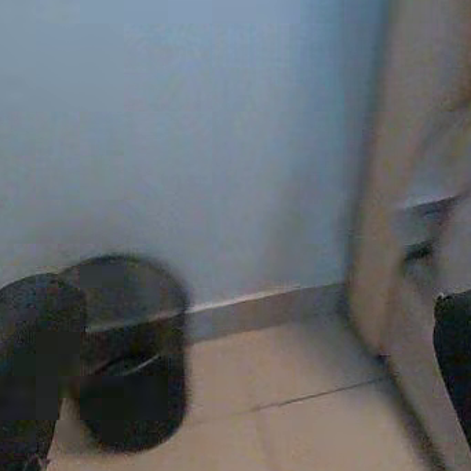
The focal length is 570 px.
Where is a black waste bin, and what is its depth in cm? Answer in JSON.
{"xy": [131, 389], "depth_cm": 86.5}
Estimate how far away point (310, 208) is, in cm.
98.9
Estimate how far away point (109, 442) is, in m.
0.940
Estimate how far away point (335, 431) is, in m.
0.954
